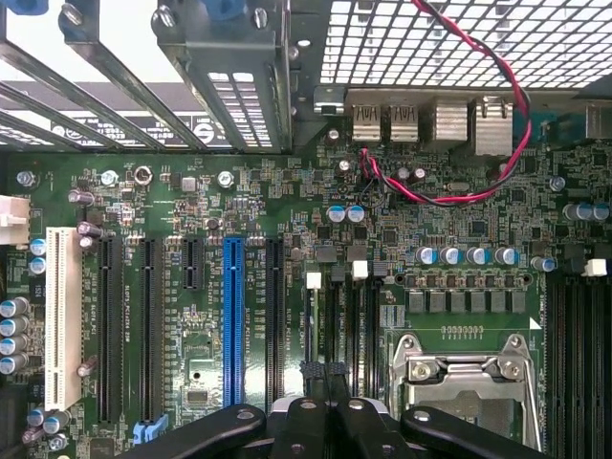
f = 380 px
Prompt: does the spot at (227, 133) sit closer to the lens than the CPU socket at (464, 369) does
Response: Yep

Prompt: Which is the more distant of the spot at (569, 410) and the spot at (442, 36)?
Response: spot at (569, 410)

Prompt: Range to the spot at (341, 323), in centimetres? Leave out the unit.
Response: 19.1

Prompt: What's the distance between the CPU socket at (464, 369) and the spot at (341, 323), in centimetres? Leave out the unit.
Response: 6.6

